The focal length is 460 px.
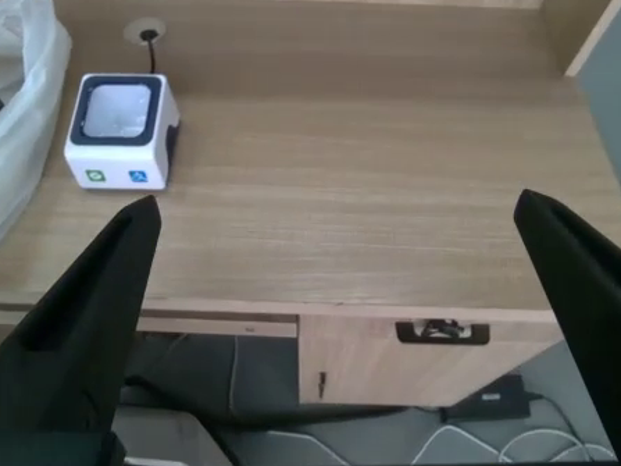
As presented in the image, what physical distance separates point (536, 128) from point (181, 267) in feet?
1.471

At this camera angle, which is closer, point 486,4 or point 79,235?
point 79,235

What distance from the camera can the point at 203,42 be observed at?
2.048 feet

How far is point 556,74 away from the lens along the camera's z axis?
60.9 cm

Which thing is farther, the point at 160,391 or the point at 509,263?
the point at 160,391

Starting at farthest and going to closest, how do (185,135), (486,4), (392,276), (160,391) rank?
(160,391)
(486,4)
(185,135)
(392,276)

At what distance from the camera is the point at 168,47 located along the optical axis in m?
0.617

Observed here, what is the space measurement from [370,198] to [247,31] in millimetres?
323

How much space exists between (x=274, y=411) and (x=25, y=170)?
782mm

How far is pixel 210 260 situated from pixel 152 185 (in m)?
0.110

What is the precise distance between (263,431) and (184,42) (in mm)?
829

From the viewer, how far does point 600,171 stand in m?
0.530

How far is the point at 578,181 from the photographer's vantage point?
520 mm

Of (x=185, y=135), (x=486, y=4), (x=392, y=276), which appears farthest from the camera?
(x=486, y=4)

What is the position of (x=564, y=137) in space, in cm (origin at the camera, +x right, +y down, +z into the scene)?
(30.6, -11.6, 55.4)

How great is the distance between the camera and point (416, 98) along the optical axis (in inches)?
22.77

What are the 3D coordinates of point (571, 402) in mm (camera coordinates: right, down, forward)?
(642, 418, 1130)

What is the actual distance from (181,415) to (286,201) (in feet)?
2.463

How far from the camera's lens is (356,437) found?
1.048 m

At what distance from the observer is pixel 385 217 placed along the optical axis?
485 mm

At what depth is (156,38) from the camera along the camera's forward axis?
62.6cm

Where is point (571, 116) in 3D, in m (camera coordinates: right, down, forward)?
(0.325, -0.146, 0.573)

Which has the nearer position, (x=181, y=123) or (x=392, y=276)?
(x=392, y=276)
